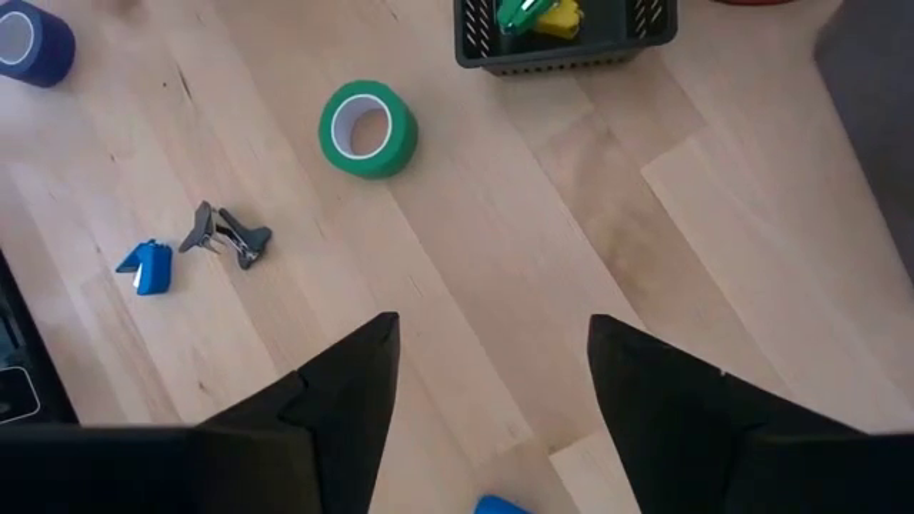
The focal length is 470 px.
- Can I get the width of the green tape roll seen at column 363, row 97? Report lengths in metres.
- I'd put it at 0.064 m.
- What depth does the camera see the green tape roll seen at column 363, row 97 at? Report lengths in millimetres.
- It's 300 mm away.
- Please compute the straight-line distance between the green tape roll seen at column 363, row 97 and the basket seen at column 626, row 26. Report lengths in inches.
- 6.6 in
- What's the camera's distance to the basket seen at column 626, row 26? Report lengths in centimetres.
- 28.0 cm, roughly.
